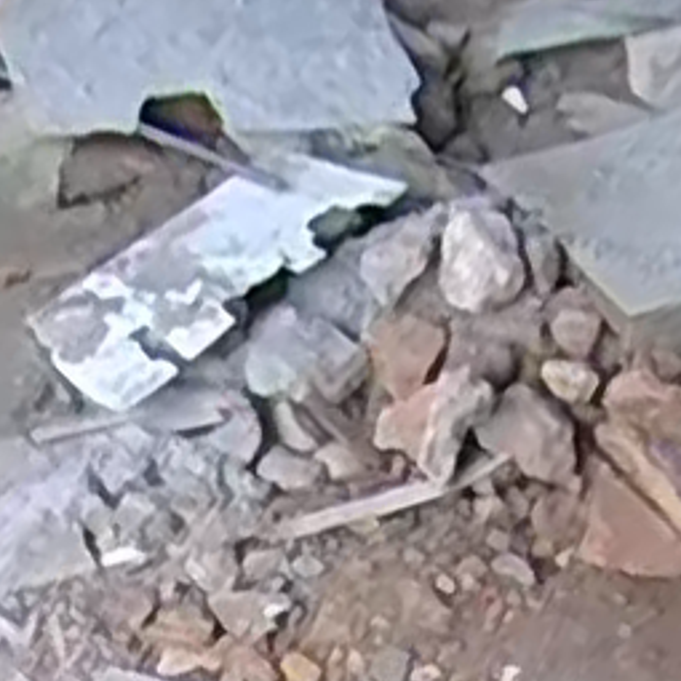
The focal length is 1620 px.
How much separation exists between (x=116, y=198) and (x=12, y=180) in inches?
2.31

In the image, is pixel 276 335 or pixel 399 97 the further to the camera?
pixel 399 97

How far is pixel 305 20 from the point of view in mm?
1007

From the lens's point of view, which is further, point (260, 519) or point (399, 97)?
point (399, 97)

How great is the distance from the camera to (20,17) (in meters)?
0.985

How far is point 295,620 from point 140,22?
1.414 feet

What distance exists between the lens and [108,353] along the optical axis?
80.6 centimetres

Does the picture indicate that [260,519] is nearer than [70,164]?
Yes

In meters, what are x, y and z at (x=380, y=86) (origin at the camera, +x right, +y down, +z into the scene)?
(0.024, -0.150, 0.978)

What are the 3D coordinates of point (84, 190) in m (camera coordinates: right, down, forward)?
(-0.145, -0.084, 0.927)

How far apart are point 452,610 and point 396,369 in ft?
0.485

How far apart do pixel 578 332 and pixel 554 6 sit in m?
0.334

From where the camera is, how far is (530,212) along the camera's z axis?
901mm

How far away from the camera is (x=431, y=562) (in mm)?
743

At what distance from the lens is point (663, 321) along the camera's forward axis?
861 millimetres

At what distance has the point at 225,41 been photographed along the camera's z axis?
994mm

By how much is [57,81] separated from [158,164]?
79 millimetres

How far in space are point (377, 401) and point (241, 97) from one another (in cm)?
24.6

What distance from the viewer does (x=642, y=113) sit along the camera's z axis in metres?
1.004

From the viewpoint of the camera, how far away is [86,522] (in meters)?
0.754

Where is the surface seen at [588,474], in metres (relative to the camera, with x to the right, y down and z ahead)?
(0.122, 0.066, 0.793)
